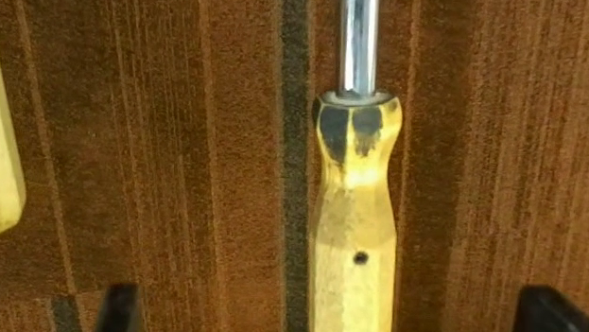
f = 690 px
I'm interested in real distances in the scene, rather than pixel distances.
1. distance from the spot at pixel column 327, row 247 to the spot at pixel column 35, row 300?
about 40.4 in
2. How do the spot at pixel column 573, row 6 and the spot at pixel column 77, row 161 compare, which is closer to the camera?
the spot at pixel column 77, row 161
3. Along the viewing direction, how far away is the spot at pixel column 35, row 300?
about 46.2 in
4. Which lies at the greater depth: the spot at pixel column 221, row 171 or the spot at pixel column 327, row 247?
the spot at pixel column 221, row 171
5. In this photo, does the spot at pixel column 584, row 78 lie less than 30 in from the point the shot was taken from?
no
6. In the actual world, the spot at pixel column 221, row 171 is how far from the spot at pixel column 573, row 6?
about 25.8 in
